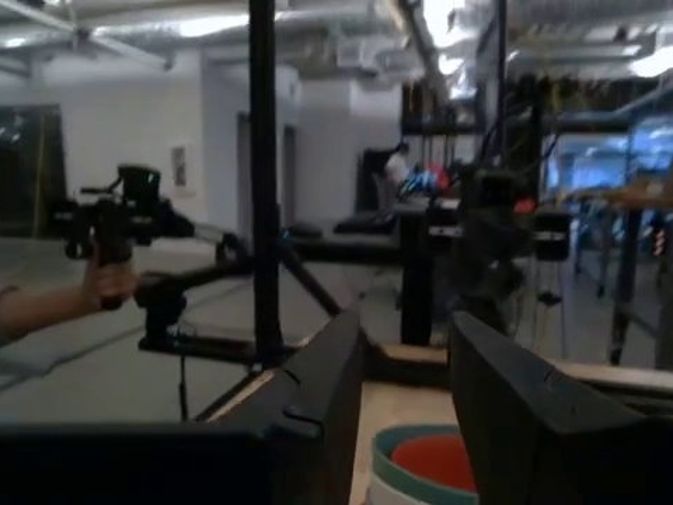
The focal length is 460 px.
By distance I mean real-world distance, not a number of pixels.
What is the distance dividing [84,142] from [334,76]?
2918mm

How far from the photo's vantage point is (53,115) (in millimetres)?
5179

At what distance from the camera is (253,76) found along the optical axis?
0.752 meters

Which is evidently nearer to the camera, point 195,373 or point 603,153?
point 195,373

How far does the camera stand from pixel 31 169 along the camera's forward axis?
525.3 centimetres

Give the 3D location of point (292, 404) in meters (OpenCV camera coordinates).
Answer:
(-0.006, 0.021, 0.064)

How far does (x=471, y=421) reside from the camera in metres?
0.085

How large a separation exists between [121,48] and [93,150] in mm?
1168

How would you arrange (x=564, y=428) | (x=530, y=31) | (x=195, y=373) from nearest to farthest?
(x=564, y=428) < (x=195, y=373) < (x=530, y=31)

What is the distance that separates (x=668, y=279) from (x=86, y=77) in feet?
18.791

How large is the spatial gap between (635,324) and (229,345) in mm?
2707

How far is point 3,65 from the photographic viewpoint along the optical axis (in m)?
5.149

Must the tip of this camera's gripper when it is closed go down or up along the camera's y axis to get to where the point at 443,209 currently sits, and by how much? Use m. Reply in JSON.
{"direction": "up", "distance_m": 0.074}

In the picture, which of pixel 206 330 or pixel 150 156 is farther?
pixel 150 156

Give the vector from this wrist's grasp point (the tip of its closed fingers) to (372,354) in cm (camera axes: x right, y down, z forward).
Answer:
(4.7, 15.7, 68.0)

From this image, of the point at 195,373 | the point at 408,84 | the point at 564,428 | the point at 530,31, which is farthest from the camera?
the point at 408,84

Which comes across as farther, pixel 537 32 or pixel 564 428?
pixel 537 32

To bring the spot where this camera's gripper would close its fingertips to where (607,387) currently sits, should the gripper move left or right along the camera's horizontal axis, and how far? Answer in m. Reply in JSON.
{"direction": "right", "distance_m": 0.433}

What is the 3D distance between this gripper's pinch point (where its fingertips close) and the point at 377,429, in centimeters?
56.5

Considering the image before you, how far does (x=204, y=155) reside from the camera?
520.4cm

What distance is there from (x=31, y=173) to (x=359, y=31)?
3.979 m

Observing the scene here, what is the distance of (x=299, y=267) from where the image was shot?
78.8 centimetres

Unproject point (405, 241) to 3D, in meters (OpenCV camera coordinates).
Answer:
(0.171, -0.026, 1.110)

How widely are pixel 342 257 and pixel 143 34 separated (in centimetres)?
473.1

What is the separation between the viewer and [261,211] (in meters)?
0.778

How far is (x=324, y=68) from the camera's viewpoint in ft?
17.063

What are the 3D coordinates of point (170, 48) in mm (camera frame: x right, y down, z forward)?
(-1812, -2230, 5048)
